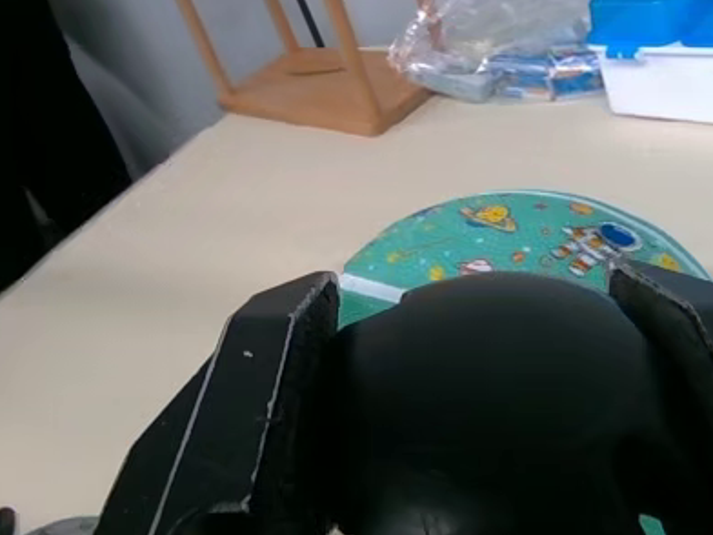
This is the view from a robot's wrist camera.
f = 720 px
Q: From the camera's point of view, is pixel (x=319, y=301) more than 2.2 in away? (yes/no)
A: Yes
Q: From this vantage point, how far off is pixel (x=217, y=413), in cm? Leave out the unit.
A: 6.8
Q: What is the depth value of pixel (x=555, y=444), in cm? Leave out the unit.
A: 6.4
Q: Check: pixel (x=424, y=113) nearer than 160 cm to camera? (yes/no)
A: Yes
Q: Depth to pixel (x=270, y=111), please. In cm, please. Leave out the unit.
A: 79.9
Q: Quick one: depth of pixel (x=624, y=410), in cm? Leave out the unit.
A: 6.6
